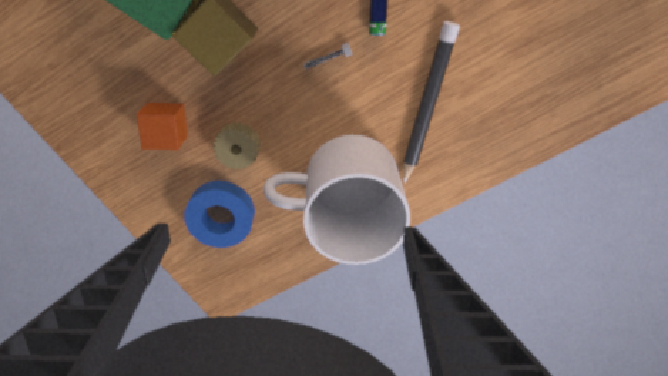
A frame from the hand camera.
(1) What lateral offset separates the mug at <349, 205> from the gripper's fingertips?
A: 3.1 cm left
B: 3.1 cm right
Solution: B: 3.1 cm right
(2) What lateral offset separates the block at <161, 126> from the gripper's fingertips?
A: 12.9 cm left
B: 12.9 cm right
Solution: A: 12.9 cm left
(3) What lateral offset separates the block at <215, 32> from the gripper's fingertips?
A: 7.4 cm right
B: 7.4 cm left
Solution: B: 7.4 cm left
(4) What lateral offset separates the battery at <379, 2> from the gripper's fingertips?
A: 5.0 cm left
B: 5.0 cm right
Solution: B: 5.0 cm right
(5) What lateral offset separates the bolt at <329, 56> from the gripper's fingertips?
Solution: 1.1 cm right
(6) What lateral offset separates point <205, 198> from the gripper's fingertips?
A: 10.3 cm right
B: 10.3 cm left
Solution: B: 10.3 cm left
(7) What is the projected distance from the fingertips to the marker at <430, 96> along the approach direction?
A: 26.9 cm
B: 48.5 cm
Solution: A: 26.9 cm
